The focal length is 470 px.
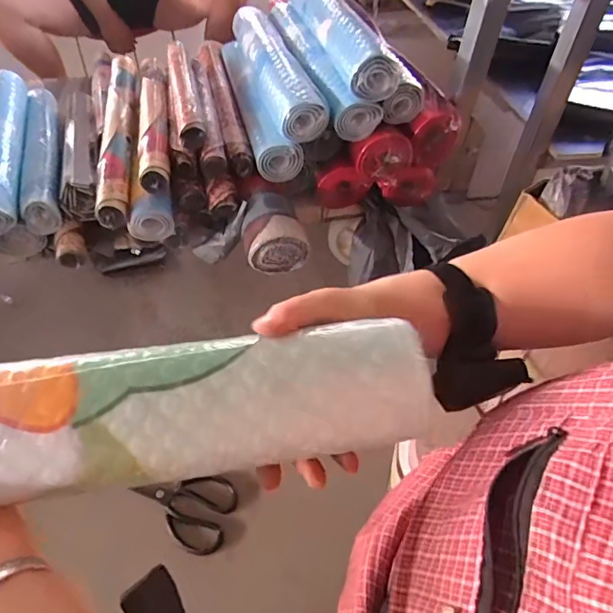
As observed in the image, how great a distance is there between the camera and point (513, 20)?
47.22 inches

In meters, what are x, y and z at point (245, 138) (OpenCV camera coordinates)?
(-0.109, -0.301, 0.814)

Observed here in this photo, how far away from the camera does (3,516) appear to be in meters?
0.274

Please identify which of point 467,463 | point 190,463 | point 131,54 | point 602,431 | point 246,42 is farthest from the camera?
point 131,54

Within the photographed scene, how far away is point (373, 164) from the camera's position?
80.4 cm

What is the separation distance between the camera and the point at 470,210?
1369 millimetres

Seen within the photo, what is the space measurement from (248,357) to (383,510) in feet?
0.917

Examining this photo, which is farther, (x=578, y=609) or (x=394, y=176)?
(x=394, y=176)

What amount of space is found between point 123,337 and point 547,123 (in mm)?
1030

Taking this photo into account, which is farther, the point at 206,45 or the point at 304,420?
the point at 206,45

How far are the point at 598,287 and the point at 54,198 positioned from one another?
0.739 m

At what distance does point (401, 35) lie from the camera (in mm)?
2168

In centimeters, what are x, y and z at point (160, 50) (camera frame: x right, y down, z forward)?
(-51.2, -89.9, 154.5)

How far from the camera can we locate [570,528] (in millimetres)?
232

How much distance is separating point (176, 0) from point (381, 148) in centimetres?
109.5

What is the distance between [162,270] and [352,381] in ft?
3.183

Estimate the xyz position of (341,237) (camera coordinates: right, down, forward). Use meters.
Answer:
(0.080, -0.163, 1.106)

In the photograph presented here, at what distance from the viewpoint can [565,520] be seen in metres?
0.235

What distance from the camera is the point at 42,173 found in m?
0.744

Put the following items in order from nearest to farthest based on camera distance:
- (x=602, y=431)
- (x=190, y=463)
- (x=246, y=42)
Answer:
(x=602, y=431) → (x=190, y=463) → (x=246, y=42)

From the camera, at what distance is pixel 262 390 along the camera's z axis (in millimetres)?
284

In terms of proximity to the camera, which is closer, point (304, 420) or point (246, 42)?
point (304, 420)

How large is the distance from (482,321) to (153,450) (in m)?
0.257
